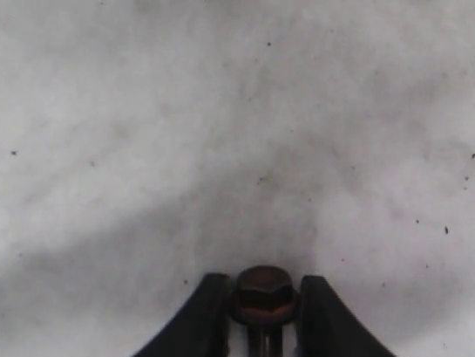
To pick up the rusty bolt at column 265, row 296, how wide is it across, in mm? 17 millimeters
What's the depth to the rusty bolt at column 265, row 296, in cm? 10.7 centimeters
